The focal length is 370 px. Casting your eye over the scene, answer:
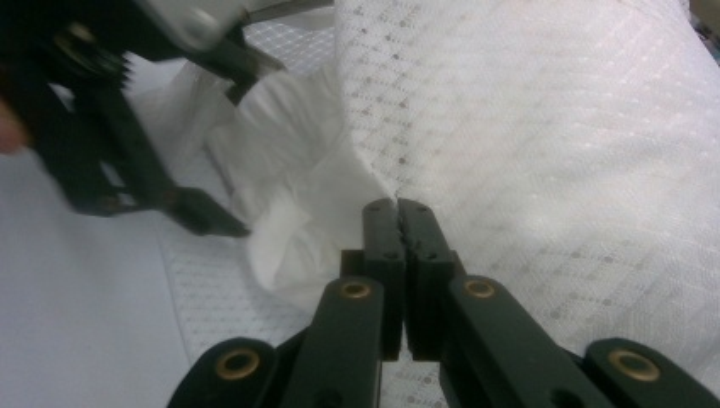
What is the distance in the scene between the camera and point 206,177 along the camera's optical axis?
21.0 centimetres

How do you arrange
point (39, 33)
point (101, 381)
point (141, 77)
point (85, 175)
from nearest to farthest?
point (39, 33), point (85, 175), point (101, 381), point (141, 77)

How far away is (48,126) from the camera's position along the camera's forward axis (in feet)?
0.40

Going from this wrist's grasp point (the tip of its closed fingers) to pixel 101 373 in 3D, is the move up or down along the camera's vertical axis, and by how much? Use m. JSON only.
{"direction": "down", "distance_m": 0.072}

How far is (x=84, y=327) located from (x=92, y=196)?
7.6cm

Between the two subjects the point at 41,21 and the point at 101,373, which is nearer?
the point at 41,21

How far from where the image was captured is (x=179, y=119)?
0.22m

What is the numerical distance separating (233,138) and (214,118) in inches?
0.83

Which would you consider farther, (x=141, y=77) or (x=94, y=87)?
(x=141, y=77)

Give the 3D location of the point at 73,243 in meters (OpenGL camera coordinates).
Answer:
(-0.147, -0.021, -0.188)

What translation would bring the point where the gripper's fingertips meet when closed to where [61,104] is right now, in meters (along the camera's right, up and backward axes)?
(-0.108, 0.040, -0.010)

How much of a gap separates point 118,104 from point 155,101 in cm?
10.7

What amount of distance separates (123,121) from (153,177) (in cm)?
2.5

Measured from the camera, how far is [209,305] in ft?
0.62

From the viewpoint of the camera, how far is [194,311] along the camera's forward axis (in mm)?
187

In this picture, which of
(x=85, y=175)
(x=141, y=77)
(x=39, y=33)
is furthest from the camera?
(x=141, y=77)

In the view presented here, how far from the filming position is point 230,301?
7.58 inches

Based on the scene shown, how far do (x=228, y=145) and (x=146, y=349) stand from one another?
0.11 metres

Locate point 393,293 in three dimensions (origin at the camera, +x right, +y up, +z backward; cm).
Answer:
(0.7, -1.8, -7.6)

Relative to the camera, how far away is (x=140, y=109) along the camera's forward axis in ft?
0.73

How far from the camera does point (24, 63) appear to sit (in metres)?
0.11

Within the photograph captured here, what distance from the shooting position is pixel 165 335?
0.591 feet

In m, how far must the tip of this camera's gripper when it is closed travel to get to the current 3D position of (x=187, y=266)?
0.13

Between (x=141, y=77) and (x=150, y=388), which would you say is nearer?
(x=150, y=388)

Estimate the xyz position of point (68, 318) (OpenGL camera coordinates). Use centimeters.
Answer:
(-13.9, -5.5, -17.5)

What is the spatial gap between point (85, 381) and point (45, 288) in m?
0.05
